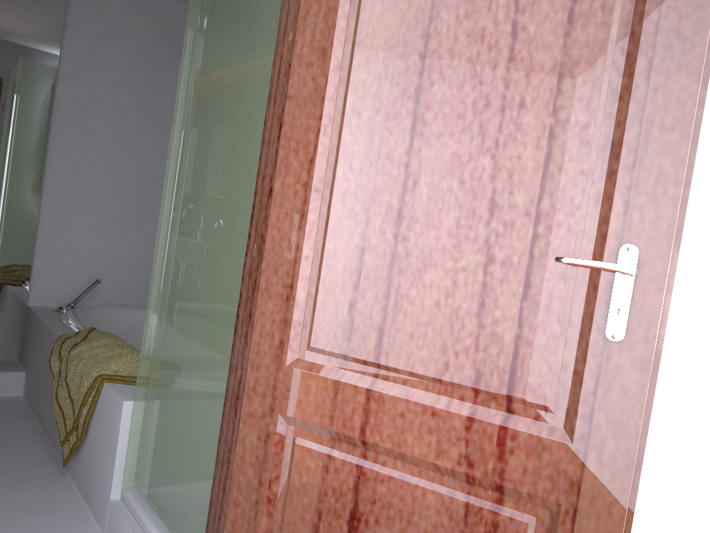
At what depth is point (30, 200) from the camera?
3303 mm

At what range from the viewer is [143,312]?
142 inches

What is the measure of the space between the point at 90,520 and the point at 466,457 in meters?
1.65

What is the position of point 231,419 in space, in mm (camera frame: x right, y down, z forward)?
(-248, 308, 1237)

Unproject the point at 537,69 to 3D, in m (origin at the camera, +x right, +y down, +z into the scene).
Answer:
(0.28, -0.30, 0.94)

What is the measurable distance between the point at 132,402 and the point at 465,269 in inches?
55.9

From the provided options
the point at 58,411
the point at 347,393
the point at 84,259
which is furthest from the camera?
the point at 84,259

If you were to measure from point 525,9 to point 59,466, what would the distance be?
7.94ft

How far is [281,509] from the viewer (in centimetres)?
113

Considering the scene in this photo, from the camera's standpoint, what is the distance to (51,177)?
3.37 meters

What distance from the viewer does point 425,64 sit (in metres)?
1.02

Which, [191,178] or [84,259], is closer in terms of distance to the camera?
[191,178]

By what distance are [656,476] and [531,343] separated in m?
1.06

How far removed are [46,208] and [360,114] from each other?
113 inches

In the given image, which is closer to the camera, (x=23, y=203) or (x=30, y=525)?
(x=30, y=525)

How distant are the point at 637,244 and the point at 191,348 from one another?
4.12 feet

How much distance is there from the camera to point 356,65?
1.08 metres

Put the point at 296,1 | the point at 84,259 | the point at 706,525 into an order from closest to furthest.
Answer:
the point at 296,1
the point at 706,525
the point at 84,259

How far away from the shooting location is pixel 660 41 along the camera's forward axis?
2.81 ft

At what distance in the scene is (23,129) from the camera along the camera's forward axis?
3.24 meters

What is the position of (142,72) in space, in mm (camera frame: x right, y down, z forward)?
(-1240, -1131, 3588)

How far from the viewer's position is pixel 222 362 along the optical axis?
1579mm

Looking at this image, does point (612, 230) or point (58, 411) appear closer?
point (612, 230)
